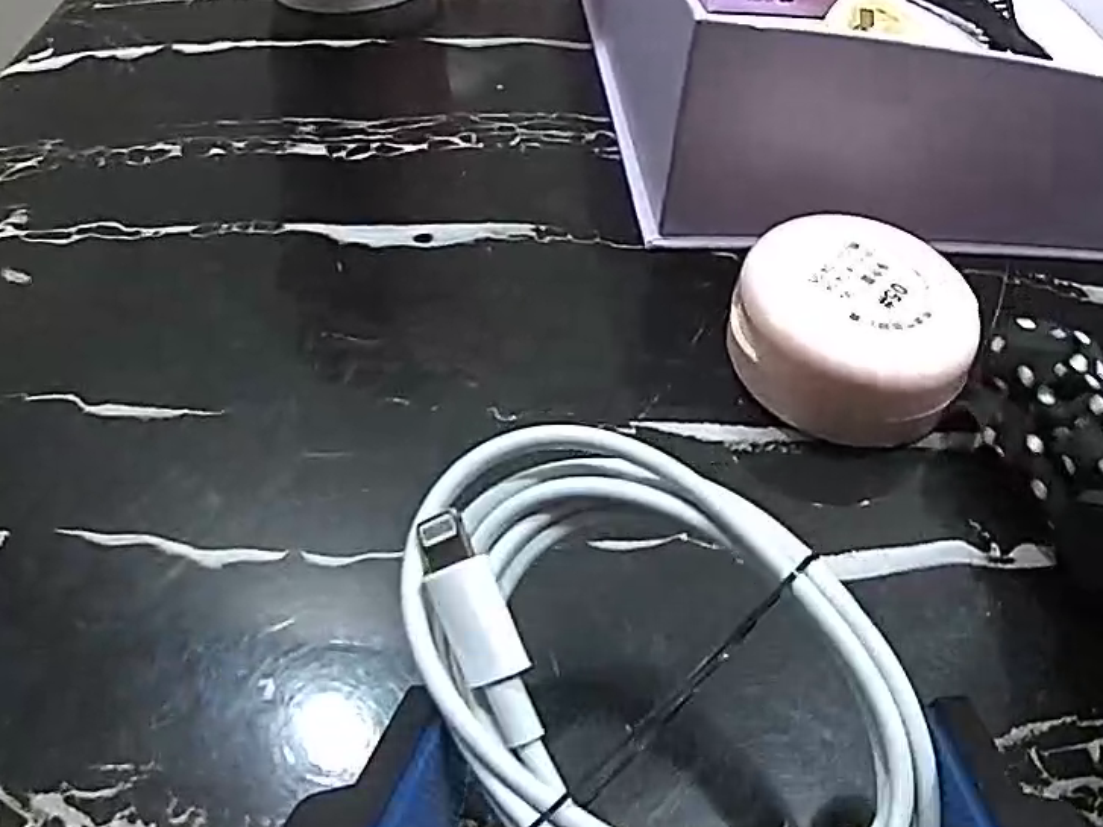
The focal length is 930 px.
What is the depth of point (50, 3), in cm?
54.3
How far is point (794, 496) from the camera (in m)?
0.169
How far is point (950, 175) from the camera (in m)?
0.202
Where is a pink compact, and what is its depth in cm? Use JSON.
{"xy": [854, 328], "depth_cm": 16.7}
